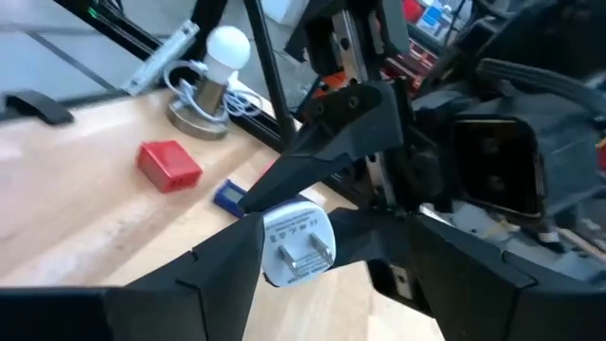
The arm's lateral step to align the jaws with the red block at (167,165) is 15.6 centimeters to the left.
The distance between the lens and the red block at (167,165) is 32.4 centimeters.
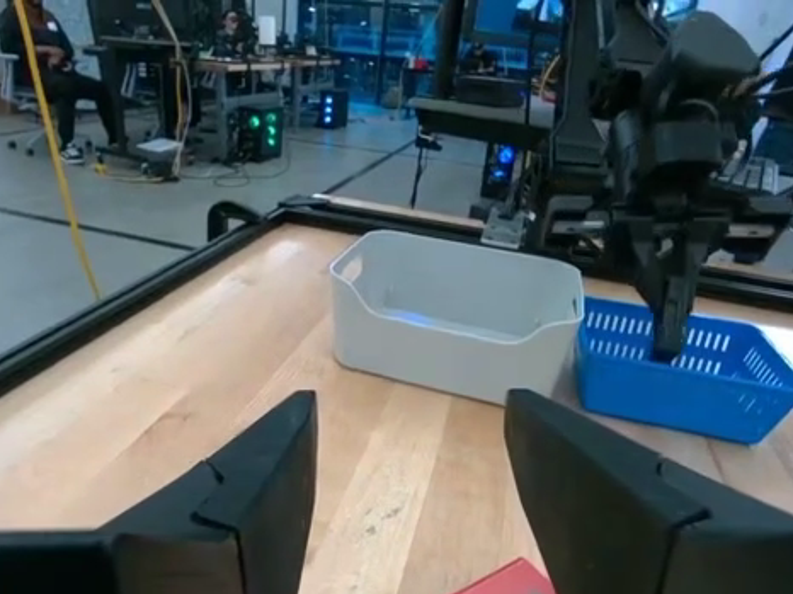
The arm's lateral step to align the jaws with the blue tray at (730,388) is 24.9 centimeters to the right.
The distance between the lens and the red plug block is 25.0 centimeters.
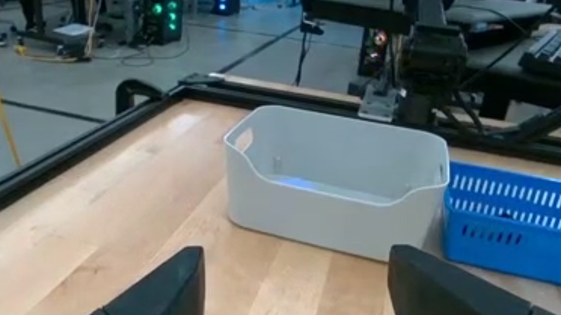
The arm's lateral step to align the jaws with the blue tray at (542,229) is 22.0 centimeters to the right.
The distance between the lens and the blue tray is 38.4 centimeters.
